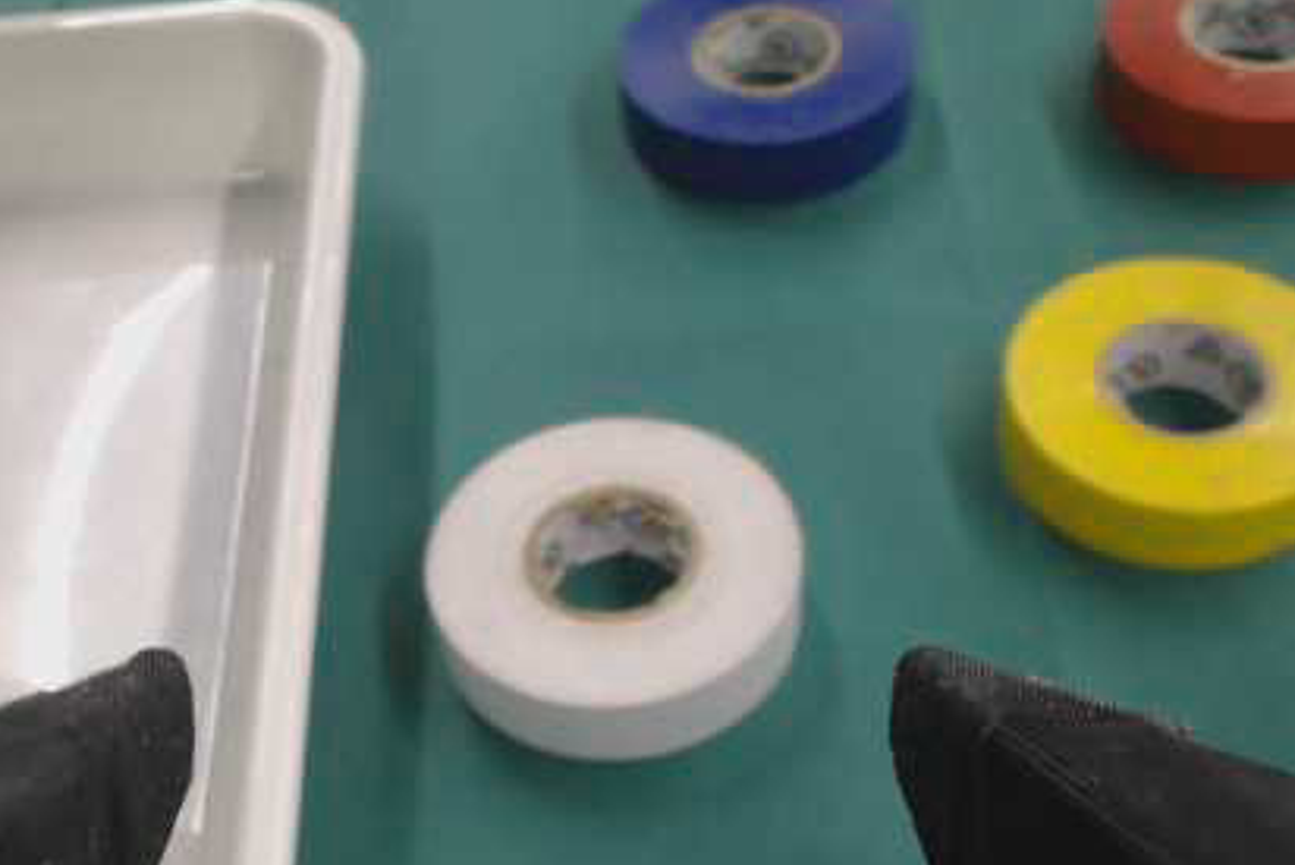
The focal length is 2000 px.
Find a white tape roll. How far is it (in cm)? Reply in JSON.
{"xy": [573, 674], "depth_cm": 38.5}
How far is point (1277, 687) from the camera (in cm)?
39.0
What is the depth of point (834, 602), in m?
0.414
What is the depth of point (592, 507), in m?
0.414
